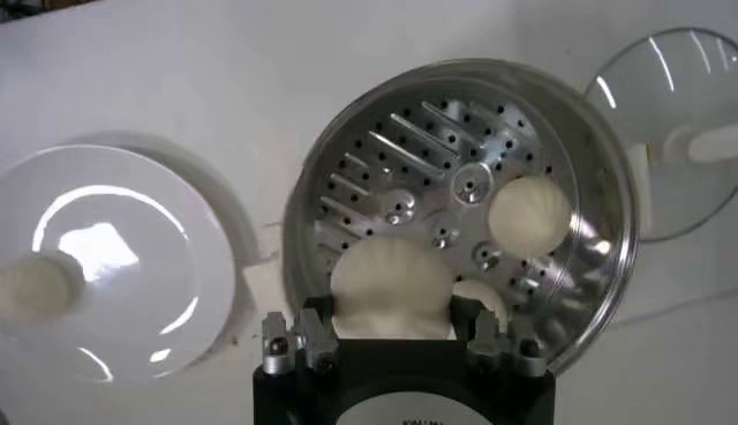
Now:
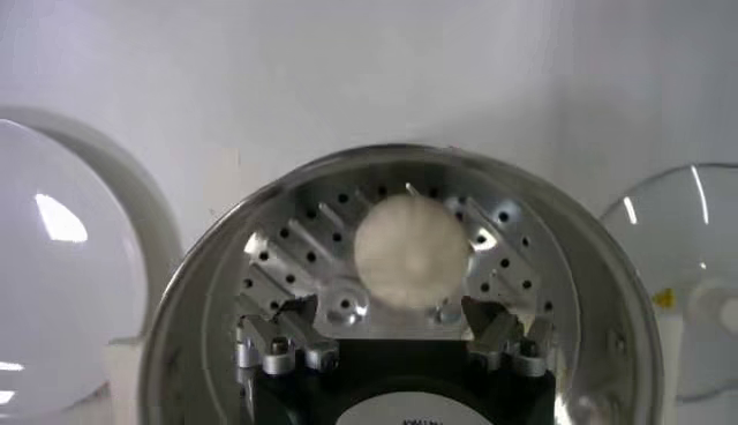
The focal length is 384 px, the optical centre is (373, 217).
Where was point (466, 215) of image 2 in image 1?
[472, 115]
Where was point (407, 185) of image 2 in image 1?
[423, 103]
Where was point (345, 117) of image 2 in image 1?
[352, 72]
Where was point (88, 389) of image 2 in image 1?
[208, 344]
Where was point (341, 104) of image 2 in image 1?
[346, 63]
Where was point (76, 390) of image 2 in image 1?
[200, 347]
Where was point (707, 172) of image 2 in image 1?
[663, 40]
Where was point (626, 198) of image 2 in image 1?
[599, 77]
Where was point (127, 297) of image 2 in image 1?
[218, 264]
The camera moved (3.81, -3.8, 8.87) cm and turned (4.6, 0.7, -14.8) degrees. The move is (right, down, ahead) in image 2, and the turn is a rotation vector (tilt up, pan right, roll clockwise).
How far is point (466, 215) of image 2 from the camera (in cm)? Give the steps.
Match in image 1: (472, 115)
Lens distortion: small
Without the rotation = (472, 115) rotated by (-4.6, -0.7, 14.8) degrees = (484, 175)
Shift in y = 175 - 215 = -40 px
Pixels from centre = 175 - 217 = -42 px
Depth = (focal length × move down - pixels from centre × move ahead) / shift = (384 × (-3.8) - (-42) × 8.87) / (-40) = (-1459.2 - (-372.54)) / (-40) = -1086.66 / (-40) = 27.2 cm
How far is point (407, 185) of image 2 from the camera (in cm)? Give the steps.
Match in image 1: (423, 103)
Lens distortion: small
Without the rotation = (423, 103) rotated by (-4.6, -0.7, 14.8) degrees = (440, 151)
Shift in y = 151 - 185 = -34 px
Pixels from centre = 151 - 217 = -66 px
Depth = (focal length × move down - pixels from centre × move ahead) / shift = (384 × (-3.8) - (-66) × 8.87) / (-34) = (-1459.2 - (-585.42)) / (-34) = -873.78 / (-34) = 25.7 cm
